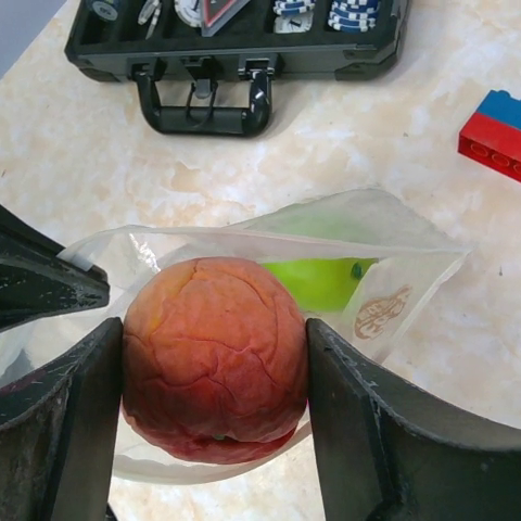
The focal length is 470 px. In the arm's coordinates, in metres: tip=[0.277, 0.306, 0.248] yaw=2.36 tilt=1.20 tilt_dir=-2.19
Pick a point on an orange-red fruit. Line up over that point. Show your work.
Orange-red fruit: at (215, 364)
Spot straight below the gripper: (217, 328)
Error right in the image ≈ 0.008 m
Error up in the image ≈ -0.013 m
Image right, in the arm's axes = (cos(yaw), sin(yaw)) = (cos(2.36), sin(2.36)) = (-0.710, 0.704)
Image up, in the arm's axes = (-sin(yaw), cos(yaw)) = (-0.704, -0.710)
Move = error right · image right + error up · image up = 0.008 · (-0.710, 0.704) + (-0.013) · (-0.704, -0.710) = (0.003, 0.015) m
Target = tip + move = (0.277, 0.306) + (0.003, 0.015) = (0.280, 0.321) m
Length of the move = √(0.003² + 0.015²) = 0.015 m
Lined up already (within 0.02 m)? 0.015 < 0.02, so yes
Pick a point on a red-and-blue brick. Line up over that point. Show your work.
Red-and-blue brick: at (520, 135)
Spot straight below the gripper: (217, 328)
Error right in the image ≈ 0.138 m
Error up in the image ≈ 0.154 m
Image right, in the arm's axes = (cos(yaw), sin(yaw)) = (cos(2.36), sin(2.36)) = (-0.710, 0.704)
Image up, in the arm's axes = (-sin(yaw), cos(yaw)) = (-0.704, -0.710)
Move = error right · image right + error up · image up = 0.138 · (-0.710, 0.704) + 0.154 · (-0.704, -0.710) = (-0.206, -0.012) m
Target = tip + move = (0.277, 0.306) + (-0.206, -0.012) = (0.071, 0.294) m
Length of the move = √((-0.206)² + (-0.012)²) = 0.206 m
Lined up already (within 0.02 m)? 0.206 ≥ 0.02, so no
